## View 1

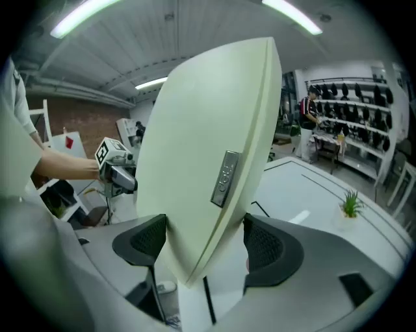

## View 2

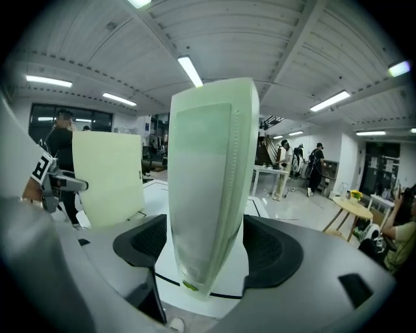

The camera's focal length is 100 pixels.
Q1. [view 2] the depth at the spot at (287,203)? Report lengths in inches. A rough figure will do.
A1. 78

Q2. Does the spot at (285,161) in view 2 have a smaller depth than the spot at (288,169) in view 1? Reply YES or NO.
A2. NO

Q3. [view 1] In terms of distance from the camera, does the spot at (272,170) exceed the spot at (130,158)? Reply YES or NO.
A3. YES

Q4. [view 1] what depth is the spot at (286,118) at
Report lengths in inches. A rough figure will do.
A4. 120

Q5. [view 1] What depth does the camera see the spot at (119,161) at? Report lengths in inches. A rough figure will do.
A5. 9

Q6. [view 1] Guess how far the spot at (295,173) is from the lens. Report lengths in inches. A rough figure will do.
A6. 13

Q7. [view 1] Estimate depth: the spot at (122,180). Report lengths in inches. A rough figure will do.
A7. 7

